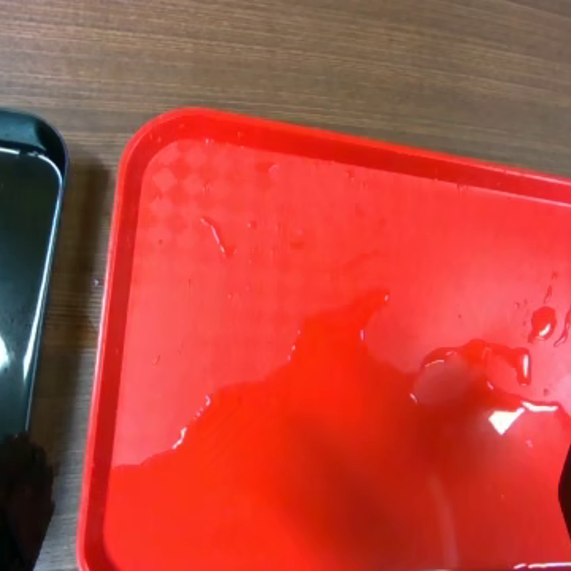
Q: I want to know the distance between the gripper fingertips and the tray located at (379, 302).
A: Around 26.0 centimetres
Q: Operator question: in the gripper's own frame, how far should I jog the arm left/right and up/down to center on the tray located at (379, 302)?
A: Right by 5.0 centimetres; down by 9.1 centimetres
